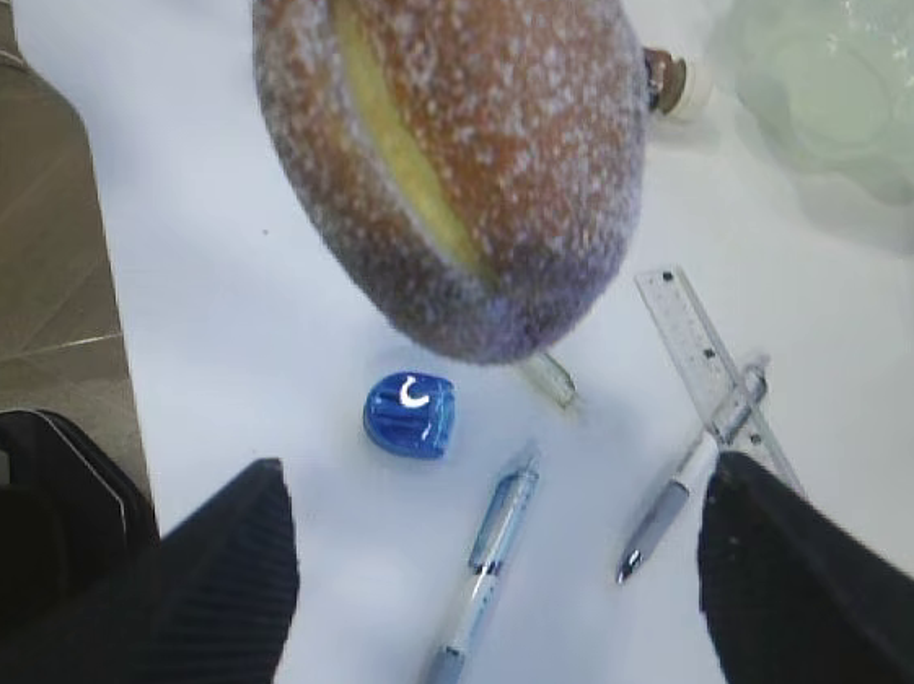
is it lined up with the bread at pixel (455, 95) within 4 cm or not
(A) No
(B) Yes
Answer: (A) No
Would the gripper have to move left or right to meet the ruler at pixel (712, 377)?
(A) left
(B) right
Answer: (B) right
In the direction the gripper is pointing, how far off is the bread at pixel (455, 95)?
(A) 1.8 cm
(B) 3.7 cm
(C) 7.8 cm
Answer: (A) 1.8 cm
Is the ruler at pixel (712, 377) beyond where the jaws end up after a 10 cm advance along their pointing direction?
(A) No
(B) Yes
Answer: (B) Yes
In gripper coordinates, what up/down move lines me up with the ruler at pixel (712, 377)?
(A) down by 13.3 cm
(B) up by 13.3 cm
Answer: (A) down by 13.3 cm
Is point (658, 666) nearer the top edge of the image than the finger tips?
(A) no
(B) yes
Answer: (A) no
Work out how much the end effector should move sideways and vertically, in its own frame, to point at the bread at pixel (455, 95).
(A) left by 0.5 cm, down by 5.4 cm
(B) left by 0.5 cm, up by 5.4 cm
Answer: (B) left by 0.5 cm, up by 5.4 cm
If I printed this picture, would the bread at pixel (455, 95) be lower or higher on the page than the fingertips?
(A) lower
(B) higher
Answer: (B) higher
